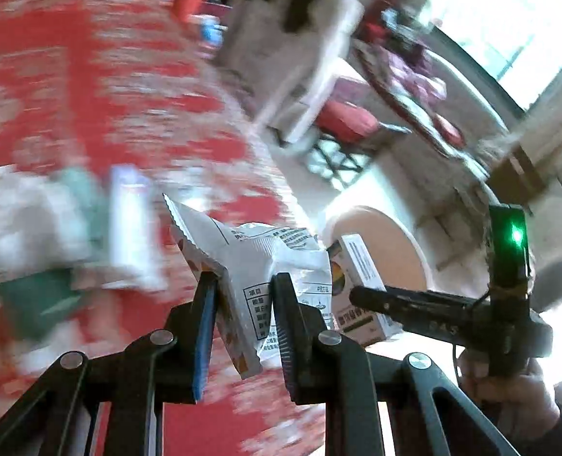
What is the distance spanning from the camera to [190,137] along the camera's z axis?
1.233 feet

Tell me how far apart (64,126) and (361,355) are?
1.297 ft

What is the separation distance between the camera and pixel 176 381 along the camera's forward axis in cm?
6.6

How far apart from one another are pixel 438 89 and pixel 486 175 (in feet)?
3.19

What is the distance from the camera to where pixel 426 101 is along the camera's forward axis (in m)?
2.27

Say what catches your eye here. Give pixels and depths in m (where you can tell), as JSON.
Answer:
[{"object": "bright window", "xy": [505, 10]}, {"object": "white chair", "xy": [310, 55], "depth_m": 0.710}, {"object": "red patterned cloth", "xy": [78, 87], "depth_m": 0.328}, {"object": "crumpled silver wrapper", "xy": [248, 262], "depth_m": 0.126}]

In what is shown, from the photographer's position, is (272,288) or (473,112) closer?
(272,288)

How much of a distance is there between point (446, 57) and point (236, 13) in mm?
2808

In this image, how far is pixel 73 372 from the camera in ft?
0.19

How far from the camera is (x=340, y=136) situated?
1.50 m

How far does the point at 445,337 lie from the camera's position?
0.515 ft

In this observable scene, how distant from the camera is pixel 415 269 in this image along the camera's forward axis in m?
0.56

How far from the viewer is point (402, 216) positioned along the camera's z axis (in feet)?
6.30

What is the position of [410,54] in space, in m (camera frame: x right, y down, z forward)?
(1.239, -1.538, 2.213)

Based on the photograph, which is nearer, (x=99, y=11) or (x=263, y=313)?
(x=263, y=313)

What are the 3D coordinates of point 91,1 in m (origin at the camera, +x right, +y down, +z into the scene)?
(-0.437, -0.548, 0.454)

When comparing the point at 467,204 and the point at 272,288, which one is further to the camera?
the point at 467,204

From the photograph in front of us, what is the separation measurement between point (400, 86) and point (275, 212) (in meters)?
2.43
